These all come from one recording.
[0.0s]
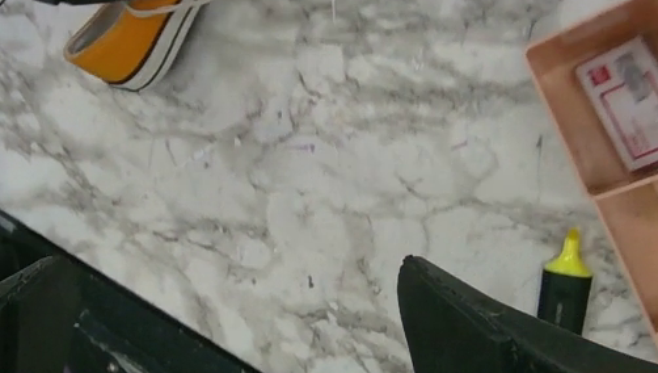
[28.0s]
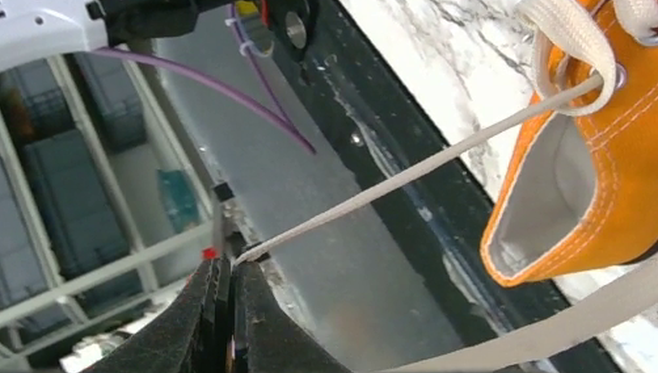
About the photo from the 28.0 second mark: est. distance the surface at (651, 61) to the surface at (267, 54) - 42.3cm.
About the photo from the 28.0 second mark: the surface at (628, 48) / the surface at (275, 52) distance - 39.4cm.
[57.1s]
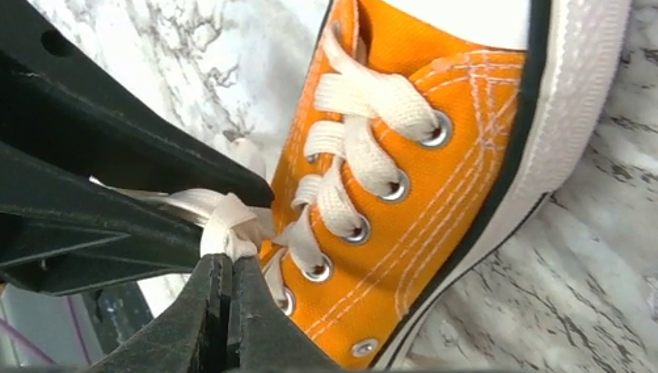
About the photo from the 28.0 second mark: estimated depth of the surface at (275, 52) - 52.6cm.
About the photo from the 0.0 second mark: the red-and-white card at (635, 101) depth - 34.9cm.
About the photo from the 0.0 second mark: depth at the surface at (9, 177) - 61.3cm.
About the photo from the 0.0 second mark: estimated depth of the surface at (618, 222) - 35.2cm.
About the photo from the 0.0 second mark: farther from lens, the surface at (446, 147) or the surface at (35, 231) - The surface at (35, 231).
